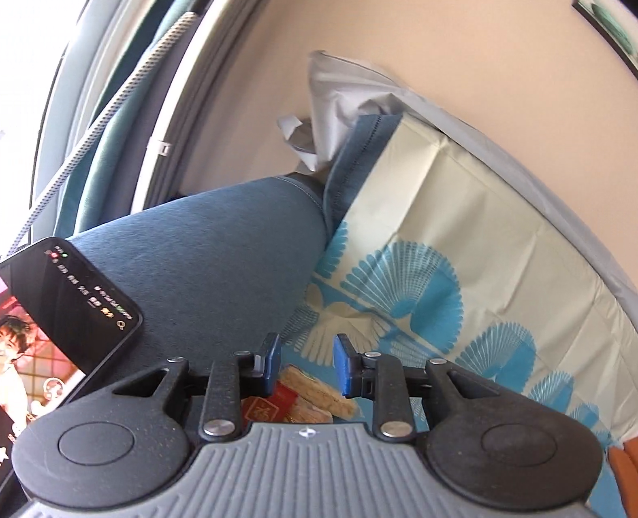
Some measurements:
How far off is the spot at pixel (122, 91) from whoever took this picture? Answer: ~14.7 inches.
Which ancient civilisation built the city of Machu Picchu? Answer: The Inca
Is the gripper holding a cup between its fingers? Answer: No, it isn't.
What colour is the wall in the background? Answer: The wall is a pale peach colour.
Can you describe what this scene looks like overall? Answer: A dark gripper with a ridged grey body reaches into an indoor space with soft furnishings and a plain wall. Ahead of it are a smooth padded blue surface and a cream fabric printed with fan-shaped shells, with a small packet lying near the gripper's tips. A phone with its screen on is at the left, and a patterned cord runs across the upper left corner.
